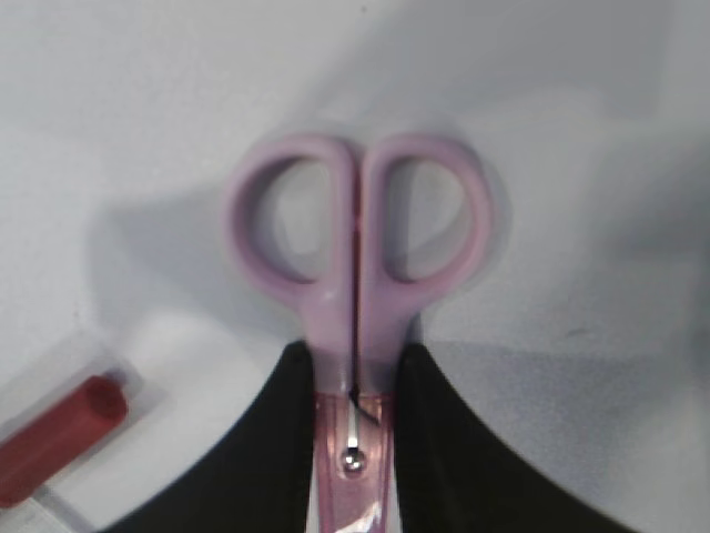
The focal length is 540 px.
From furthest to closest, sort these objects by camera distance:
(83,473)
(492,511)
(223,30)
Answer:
(83,473)
(223,30)
(492,511)

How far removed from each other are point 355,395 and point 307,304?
0.023m

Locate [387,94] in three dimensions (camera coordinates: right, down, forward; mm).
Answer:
(6, -28, 101)

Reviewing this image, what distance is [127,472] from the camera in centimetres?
12.5

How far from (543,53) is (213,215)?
6.9 cm

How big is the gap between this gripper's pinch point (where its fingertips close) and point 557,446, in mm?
51

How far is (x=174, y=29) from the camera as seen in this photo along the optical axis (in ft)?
0.318

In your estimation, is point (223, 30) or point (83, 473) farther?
point (83, 473)

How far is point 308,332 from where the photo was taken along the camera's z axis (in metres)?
0.110

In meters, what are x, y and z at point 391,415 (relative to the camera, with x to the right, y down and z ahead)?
(0.007, 0.036, 0.116)

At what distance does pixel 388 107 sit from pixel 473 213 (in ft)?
0.087

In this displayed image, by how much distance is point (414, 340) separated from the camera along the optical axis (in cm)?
11.6

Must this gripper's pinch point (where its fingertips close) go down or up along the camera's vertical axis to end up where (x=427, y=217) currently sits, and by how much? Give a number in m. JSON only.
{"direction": "up", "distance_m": 0.031}

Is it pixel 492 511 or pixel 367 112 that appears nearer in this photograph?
pixel 492 511

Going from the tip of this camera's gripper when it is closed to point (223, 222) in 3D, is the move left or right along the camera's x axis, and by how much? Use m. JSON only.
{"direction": "left", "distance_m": 0.025}

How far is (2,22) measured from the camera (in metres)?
0.096

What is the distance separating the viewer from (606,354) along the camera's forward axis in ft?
0.387

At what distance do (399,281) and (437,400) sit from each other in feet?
0.085

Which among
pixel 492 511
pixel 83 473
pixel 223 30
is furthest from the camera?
pixel 83 473

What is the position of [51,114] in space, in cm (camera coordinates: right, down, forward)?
(-5.6, -2.4, 10.1)

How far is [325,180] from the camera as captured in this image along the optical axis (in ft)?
0.343

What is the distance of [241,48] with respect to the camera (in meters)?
0.098

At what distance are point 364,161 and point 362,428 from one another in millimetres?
57

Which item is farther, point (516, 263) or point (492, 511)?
point (516, 263)

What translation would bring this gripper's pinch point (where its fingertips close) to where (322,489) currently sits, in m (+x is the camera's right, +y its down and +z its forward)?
(-0.007, 0.029, 0.001)

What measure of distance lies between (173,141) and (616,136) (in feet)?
0.274

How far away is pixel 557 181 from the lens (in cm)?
10.6
